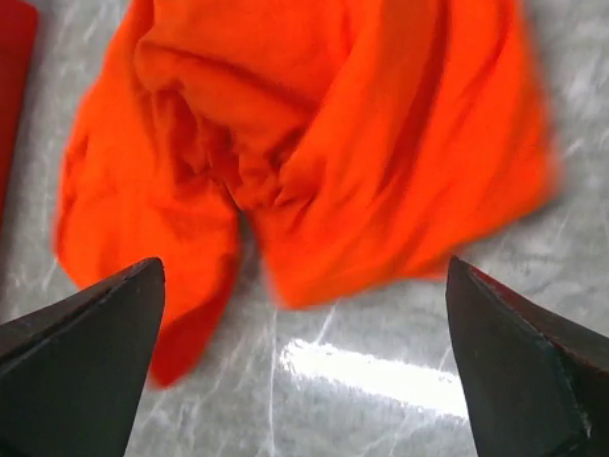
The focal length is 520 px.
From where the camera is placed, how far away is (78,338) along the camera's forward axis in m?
0.10

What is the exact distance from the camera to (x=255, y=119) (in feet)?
1.04

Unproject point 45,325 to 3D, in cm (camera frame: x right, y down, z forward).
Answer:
(-4.7, 1.8, 9.6)

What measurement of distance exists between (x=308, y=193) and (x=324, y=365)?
110 millimetres

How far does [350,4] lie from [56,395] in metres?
0.25

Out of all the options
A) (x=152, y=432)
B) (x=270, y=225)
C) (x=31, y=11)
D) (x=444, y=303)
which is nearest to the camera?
(x=444, y=303)

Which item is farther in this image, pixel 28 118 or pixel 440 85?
pixel 28 118

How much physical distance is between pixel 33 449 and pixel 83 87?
0.48 metres

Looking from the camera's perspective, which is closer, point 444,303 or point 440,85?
point 440,85

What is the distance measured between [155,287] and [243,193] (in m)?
0.21

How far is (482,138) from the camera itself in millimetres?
262

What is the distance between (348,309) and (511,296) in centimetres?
21.9

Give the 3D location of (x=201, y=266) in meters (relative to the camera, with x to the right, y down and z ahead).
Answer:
(-0.072, 0.026, 0.368)

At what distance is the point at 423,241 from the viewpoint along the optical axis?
280 mm

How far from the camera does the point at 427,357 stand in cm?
29.7

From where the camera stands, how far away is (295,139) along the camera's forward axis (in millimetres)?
321

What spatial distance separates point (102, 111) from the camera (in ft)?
1.41

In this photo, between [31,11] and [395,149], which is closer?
[395,149]

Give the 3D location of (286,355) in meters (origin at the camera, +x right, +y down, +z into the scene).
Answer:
(-0.012, 0.084, 0.349)

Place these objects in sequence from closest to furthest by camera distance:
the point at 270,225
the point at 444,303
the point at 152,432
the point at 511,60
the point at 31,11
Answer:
the point at 511,60, the point at 444,303, the point at 270,225, the point at 152,432, the point at 31,11

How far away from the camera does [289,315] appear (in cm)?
35.0

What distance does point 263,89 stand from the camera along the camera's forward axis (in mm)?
313

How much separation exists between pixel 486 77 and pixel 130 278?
0.692ft
